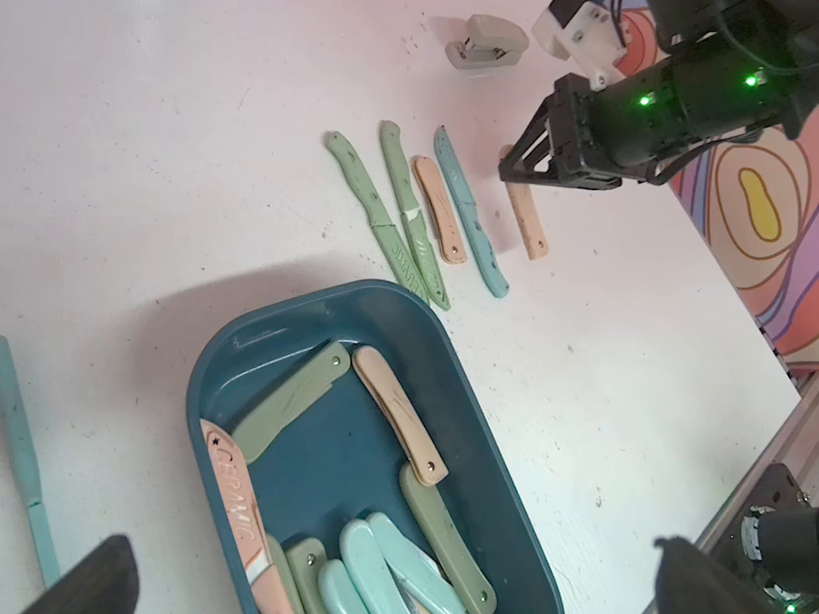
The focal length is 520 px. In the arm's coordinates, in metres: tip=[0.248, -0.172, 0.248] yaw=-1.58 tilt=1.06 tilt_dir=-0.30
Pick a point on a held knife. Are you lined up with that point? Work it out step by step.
Held knife: at (528, 222)
Going straight down, the gripper lands at: (188, 584)
Error right in the image ≈ 0.251 m
Error up in the image ≈ 0.280 m
Image right, in the arm's axes = (cos(yaw), sin(yaw)) = (cos(-1.58), sin(-1.58)) = (-0.009, -1.000)
Image up, in the arm's axes = (-sin(yaw), cos(yaw)) = (1.000, -0.009)
Move = error right × image right + error up × image up = 0.251 × (-0.009, -1.000) + 0.280 × (1.000, -0.009) = (0.278, -0.254) m
Goal = tip + move = (0.248, -0.172) + (0.278, -0.254) = (0.526, -0.426) m
Length of the move = √(0.278² + (-0.254)²) = 0.377 m
Lined up (within 0.02 m)? 0.377 ≥ 0.02, so no
